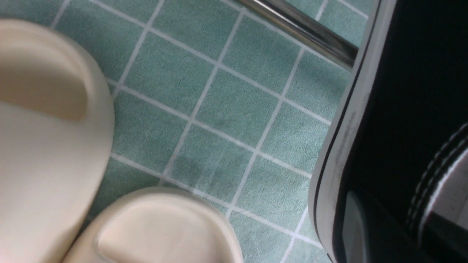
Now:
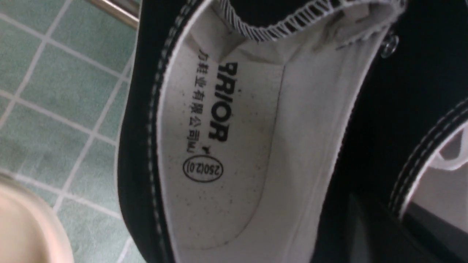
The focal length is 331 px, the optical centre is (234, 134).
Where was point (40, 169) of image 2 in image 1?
[212, 184]
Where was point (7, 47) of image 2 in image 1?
[184, 73]
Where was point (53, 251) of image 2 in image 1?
[237, 262]
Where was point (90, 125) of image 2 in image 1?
[253, 144]
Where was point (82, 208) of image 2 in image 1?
[247, 221]
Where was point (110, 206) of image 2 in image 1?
[272, 219]
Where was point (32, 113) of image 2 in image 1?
[206, 133]
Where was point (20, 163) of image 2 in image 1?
[197, 179]
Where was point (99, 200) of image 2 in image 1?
[263, 213]
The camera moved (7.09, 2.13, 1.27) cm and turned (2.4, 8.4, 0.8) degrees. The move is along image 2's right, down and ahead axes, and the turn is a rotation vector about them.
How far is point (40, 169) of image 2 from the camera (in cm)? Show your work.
Same point in image 1: (212, 184)
Lens distortion: small
Corrected for the turn = (212, 184) rotated by (-2.4, -8.4, -0.8) degrees = (163, 200)
Parallax in x = 163 - 40 = 123 px
Pixels from centre = 163 - 234 = -71 px
Depth = (focal length * move right - pixels from centre * move ahead) / parallax = (331 * 7.09 - (-71) * 1.27) / 123 = (2346.79 - (-90.17)) / 123 = 2436.96 / 123 = 19.8 cm
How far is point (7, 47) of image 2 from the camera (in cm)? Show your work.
Same point in image 1: (184, 73)
Lens distortion: small
Corrected for the turn = (184, 73) rotated by (-2.4, -8.4, -0.8) degrees = (133, 87)
Parallax in x = 133 - 7 = 126 px
Pixels from centre = 133 - 234 = -101 px
Depth = (focal length * move right - pixels from centre * move ahead) / parallax = (331 * 7.09 - (-101) * 1.27) / 126 = (2346.79 - (-128.27)) / 126 = 2475.06 / 126 = 19.6 cm
